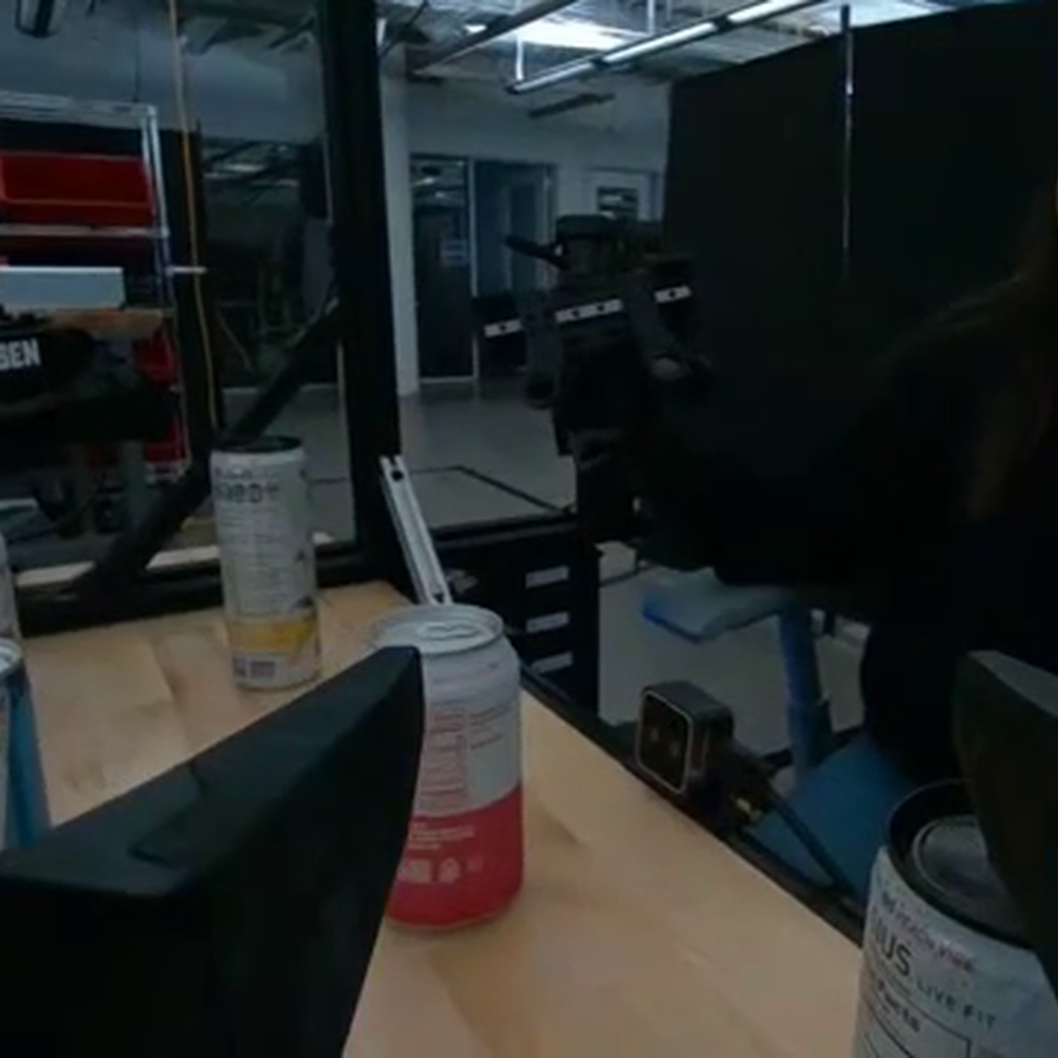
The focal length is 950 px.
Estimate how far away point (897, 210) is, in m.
2.537
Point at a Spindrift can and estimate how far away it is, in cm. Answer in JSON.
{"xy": [257, 471], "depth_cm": 56.9}
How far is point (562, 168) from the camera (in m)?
4.635
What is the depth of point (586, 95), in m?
4.610
